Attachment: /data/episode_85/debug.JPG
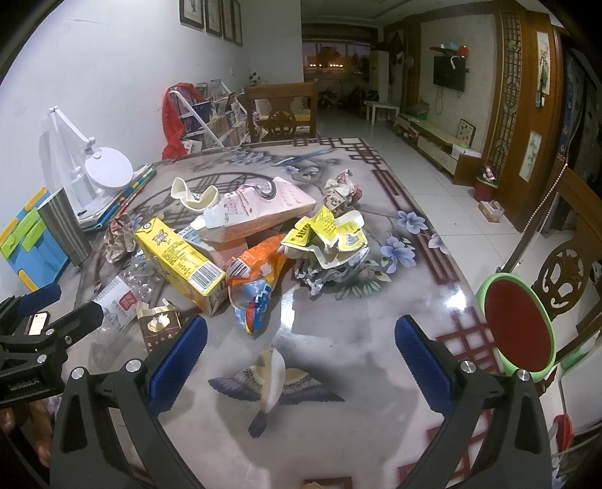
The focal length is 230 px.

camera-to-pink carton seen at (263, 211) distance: 10 inches
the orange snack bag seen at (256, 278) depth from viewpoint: 9 inches
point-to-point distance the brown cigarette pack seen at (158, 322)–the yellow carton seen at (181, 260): 3 inches
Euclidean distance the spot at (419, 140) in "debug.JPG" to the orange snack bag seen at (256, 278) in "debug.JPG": 132 inches
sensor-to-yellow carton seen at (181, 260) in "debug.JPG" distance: 9 inches
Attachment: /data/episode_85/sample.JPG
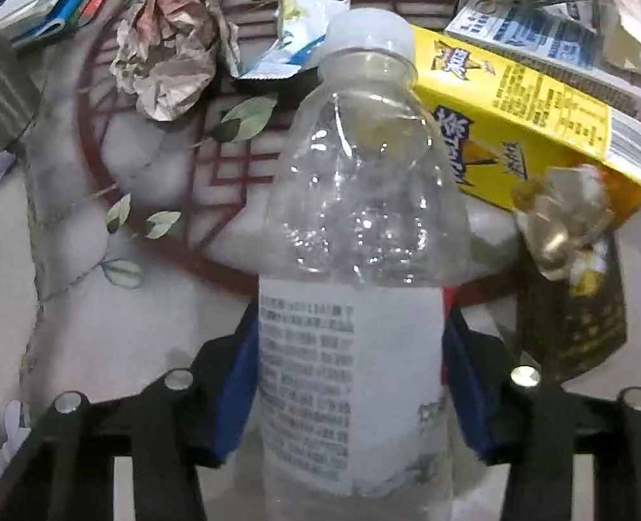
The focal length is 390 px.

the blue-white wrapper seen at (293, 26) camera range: 7 inches
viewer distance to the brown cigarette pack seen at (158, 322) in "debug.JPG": 8 inches
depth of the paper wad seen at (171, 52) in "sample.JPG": 7 inches
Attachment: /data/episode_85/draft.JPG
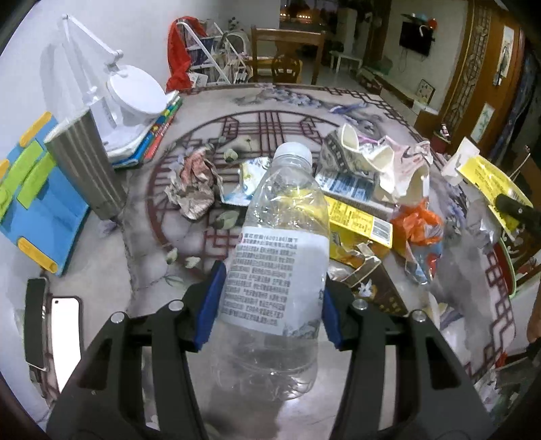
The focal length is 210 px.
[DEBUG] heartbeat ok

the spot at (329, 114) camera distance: 19 inches
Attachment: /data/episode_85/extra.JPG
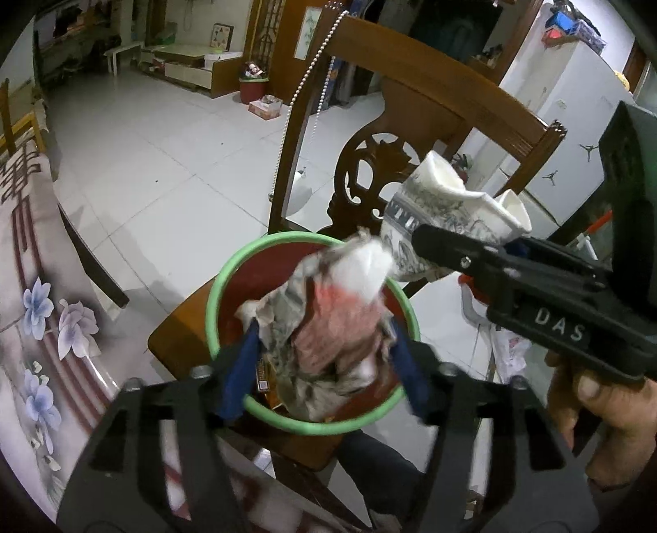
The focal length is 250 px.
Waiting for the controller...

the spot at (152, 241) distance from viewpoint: 37 inches
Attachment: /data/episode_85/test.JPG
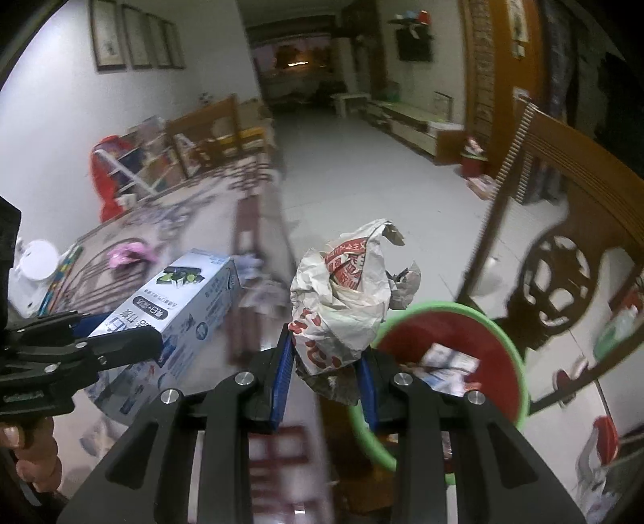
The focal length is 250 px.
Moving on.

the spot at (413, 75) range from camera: 88 inches
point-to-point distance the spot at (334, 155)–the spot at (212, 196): 89 inches
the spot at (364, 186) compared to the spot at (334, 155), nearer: the spot at (364, 186)
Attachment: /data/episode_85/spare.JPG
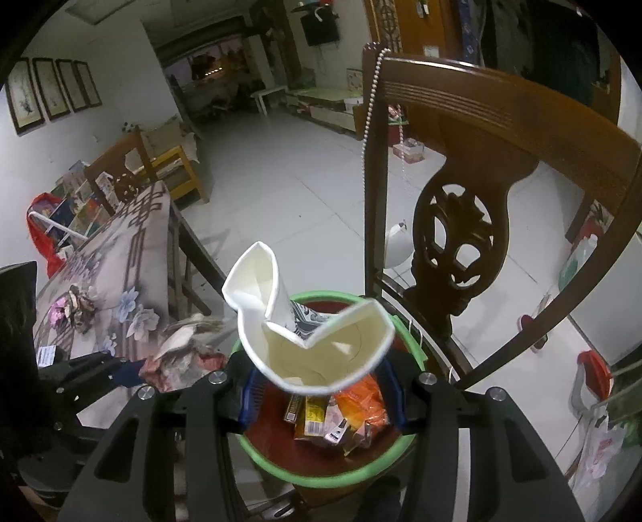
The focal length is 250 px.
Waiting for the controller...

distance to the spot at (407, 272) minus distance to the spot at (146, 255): 30 inches
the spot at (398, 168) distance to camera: 67 inches
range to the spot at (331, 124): 96 inches
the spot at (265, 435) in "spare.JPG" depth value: 12 inches
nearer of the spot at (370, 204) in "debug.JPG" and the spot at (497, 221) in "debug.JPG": the spot at (370, 204) in "debug.JPG"
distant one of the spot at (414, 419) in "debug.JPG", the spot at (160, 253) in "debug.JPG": the spot at (160, 253) in "debug.JPG"
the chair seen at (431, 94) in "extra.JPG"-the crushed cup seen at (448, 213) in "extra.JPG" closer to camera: the crushed cup
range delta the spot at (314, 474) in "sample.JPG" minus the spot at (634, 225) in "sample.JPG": -3 inches
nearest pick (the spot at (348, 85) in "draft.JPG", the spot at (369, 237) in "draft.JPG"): the spot at (369, 237) in "draft.JPG"
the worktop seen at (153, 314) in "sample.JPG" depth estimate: 7 inches
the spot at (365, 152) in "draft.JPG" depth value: 8 inches
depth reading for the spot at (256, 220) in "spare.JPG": 64 inches
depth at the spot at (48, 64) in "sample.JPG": 10 inches
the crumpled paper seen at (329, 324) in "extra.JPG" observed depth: 4 inches
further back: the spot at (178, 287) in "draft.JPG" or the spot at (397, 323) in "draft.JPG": the spot at (178, 287) in "draft.JPG"
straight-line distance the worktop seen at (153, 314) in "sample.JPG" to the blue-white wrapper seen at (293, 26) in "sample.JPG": 6 inches
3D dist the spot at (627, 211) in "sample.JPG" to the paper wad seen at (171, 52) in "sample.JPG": 9 inches
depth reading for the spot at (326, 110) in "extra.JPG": 81 inches
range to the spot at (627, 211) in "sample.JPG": 5 inches
